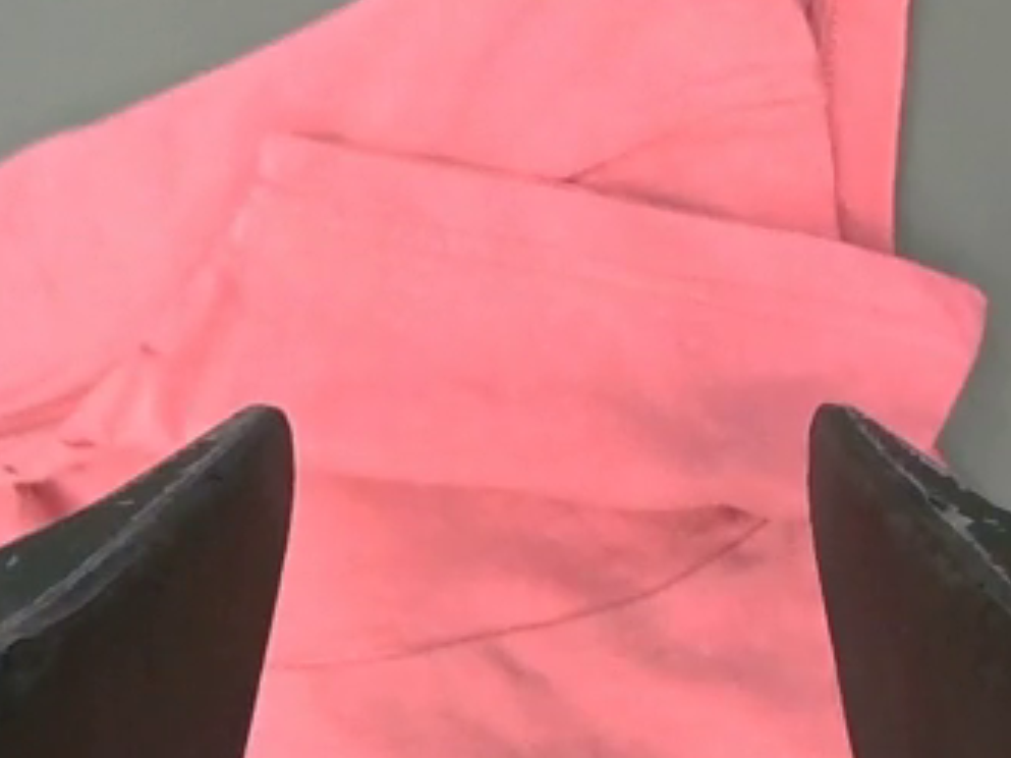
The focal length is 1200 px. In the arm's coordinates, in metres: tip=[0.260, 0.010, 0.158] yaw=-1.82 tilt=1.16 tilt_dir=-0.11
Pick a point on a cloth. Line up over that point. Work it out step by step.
Cloth: pixel (532, 224)
Spot straight below the gripper: (734, 502)
Offset right in the image: about -0.049 m
Offset up in the image: about 0.071 m
Image right, in the arm's axes = (cos(yaw), sin(yaw)) = (cos(-1.82), sin(-1.82)) = (-0.247, -0.969)
Image up, in the arm's axes = (-sin(yaw), cos(yaw)) = (0.969, -0.247)
Move = offset right * image right + offset up * image up = -0.049 * (-0.247, -0.969) + 0.071 * (0.969, -0.247) = (0.081, 0.030) m
Target = tip + move = (0.260, 0.010) + (0.081, 0.030) = (0.341, 0.040) m
Length of the move = sqrt(0.081^2 + 0.030^2) = 0.086 m
Lined up before the move (within 0.02 m)? 0.086 >= 0.02, so no
